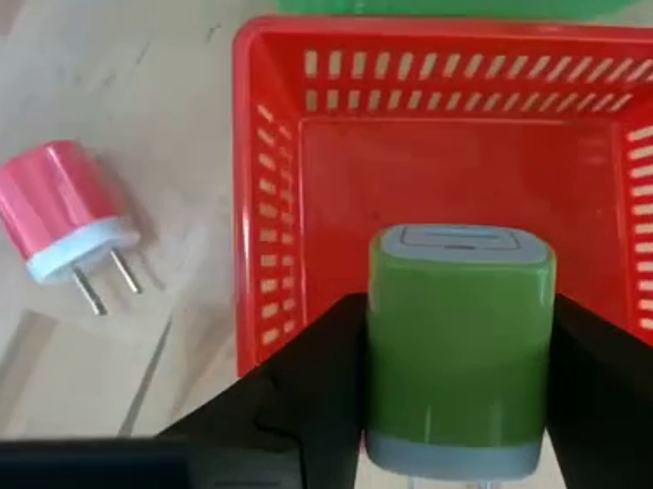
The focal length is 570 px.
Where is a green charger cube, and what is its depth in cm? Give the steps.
Pixel: (463, 276)
Edge pixels: (369, 351), (547, 355)
Span in the image = √((547 − 369)² + (355 − 351)²) = 178 px
True span ≈ 2.7 cm
Distance from the camera = focal length × true span ÷ span in the image = 570 × 2.7 ÷ 178 = 8.6 cm
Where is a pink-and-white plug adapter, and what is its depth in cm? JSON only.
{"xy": [70, 231], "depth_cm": 16.3}
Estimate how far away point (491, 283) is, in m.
0.084
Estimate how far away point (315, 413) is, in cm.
6.6
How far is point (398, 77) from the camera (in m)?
0.180
